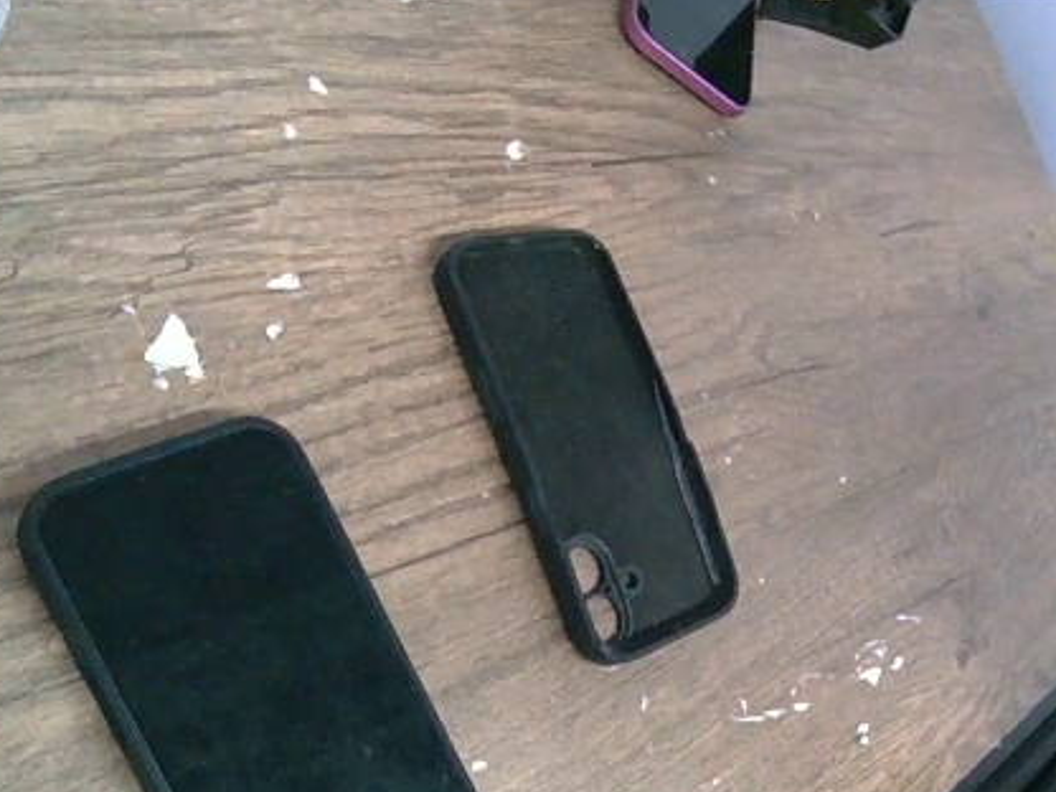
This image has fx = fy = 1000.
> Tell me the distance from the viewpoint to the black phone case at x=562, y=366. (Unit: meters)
Close to 0.348 meters.
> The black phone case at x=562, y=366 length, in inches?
Roughly 6.0 inches at its longest.
